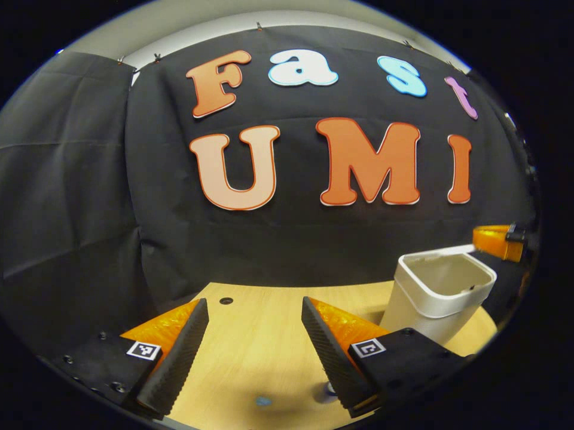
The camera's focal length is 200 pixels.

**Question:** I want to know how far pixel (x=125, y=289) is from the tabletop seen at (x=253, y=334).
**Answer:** 0.520 m

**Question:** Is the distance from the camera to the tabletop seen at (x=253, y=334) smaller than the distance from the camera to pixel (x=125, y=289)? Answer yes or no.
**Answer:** yes

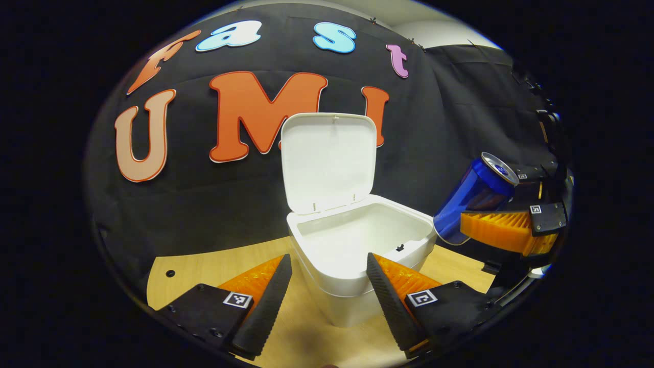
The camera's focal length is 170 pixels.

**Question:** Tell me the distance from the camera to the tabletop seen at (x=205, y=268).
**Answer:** 0.404 m

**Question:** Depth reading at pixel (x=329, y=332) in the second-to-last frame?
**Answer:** 0.097 m

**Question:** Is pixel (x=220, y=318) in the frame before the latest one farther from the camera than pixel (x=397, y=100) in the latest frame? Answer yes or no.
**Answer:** no

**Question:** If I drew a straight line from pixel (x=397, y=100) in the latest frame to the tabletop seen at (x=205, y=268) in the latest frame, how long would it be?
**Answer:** 1.137 m

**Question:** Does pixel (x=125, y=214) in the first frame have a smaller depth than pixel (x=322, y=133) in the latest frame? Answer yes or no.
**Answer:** no

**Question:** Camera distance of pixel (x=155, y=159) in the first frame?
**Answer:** 0.554 m

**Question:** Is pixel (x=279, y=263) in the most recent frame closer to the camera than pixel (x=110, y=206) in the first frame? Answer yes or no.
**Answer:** yes

